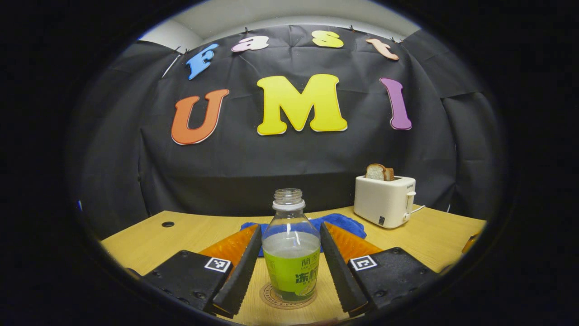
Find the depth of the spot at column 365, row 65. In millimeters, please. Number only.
452
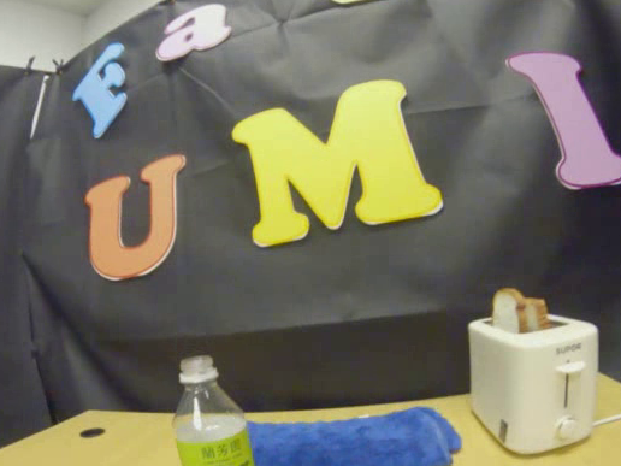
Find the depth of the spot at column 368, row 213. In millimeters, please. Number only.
682
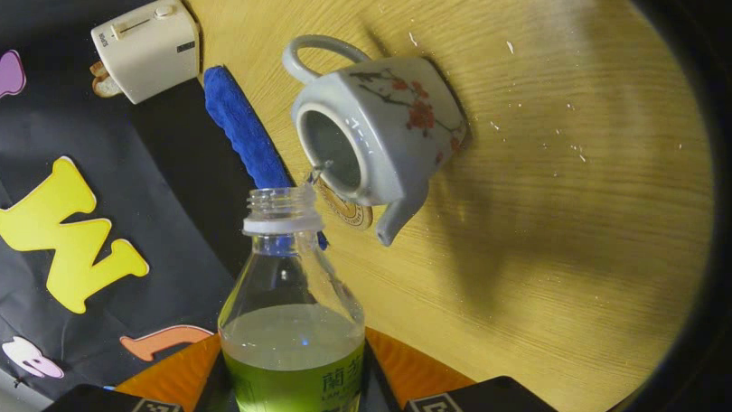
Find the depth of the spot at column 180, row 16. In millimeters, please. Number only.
255
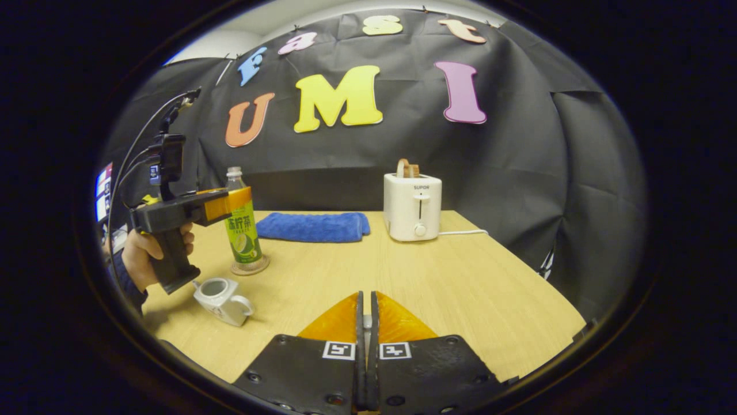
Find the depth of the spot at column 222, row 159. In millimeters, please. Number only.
711
